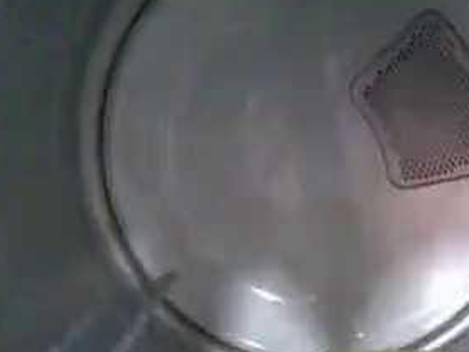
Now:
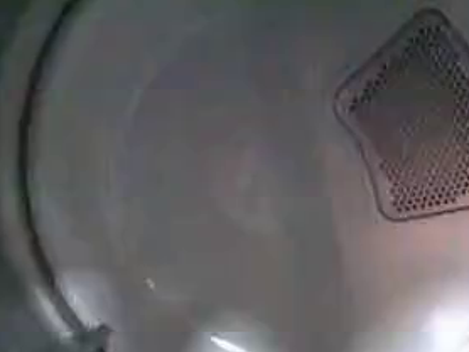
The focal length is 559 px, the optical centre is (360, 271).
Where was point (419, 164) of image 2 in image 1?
[430, 140]
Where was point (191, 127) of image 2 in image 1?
[227, 110]
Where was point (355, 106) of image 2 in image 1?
[367, 93]
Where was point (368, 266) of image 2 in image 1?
[385, 233]
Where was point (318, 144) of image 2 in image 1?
[339, 123]
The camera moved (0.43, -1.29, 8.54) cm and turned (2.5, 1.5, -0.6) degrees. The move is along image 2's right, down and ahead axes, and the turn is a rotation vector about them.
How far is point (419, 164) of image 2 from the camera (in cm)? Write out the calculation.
In image 1: (430, 140)
Lens distortion: small
With the camera's turn undone = (430, 140) rotated by (-2.5, -1.5, 0.6) degrees = (416, 166)
Parallax in x = 416 - 419 = -3 px, too small to triangulate
Estimated depth ~ 66.1 cm
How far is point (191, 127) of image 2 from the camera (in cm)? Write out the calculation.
In image 1: (227, 110)
Lens distortion: small
With the camera's turn undone = (227, 110) rotated by (-2.5, -1.5, 0.6) degrees = (215, 134)
Parallax in x = 215 - 191 = 24 px
Pixels from centre = 215 - 360 = -145 px
Depth = (focal length * move right - pixels from centre * move ahead) / parallax = (559 * 0.43 - (-145) * 8.54) / 24 = (240.37 - (-1238.3)) / 24 = 1478.67 / 24 = 61.6 cm
